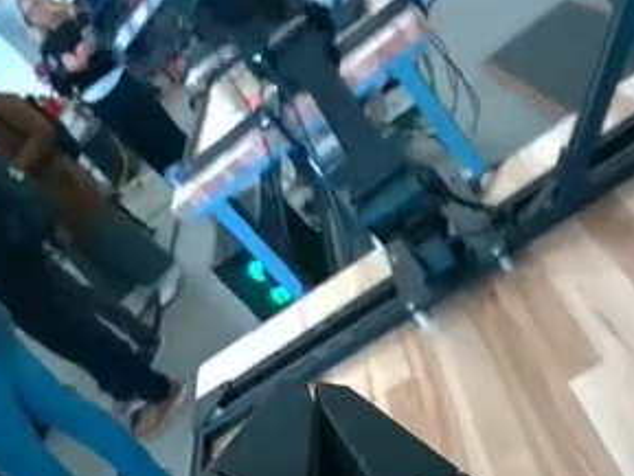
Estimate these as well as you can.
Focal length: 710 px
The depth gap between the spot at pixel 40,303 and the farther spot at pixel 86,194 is 783 millimetres.
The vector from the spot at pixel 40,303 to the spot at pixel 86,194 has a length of 918 millimetres.
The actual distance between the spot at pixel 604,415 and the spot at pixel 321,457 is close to 539 millimetres.
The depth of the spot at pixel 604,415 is 562 millimetres.
